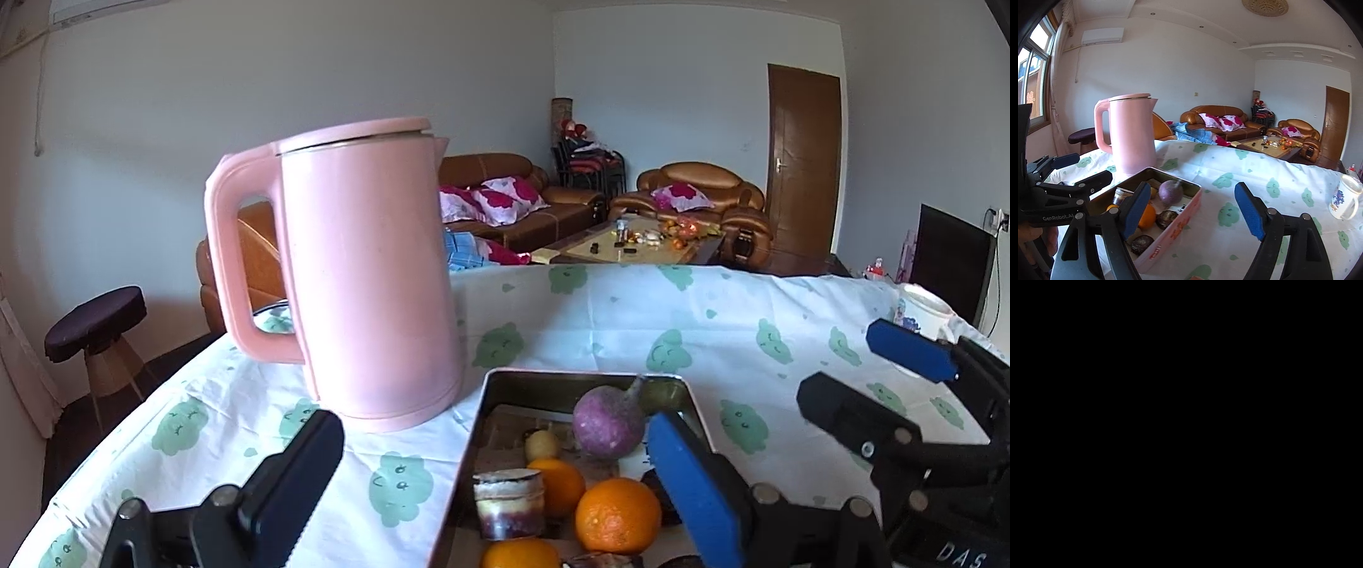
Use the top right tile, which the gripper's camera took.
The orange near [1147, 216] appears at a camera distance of one hundred eighty-four millimetres.
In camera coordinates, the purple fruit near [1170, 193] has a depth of two hundred forty-five millimetres.
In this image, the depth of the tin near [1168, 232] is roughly one hundred sixty millimetres.
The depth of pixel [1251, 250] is one hundred fifty-four millimetres.
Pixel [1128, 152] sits three hundred thirty-two millimetres from the camera.
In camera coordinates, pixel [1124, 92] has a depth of two thousand nineteen millimetres.
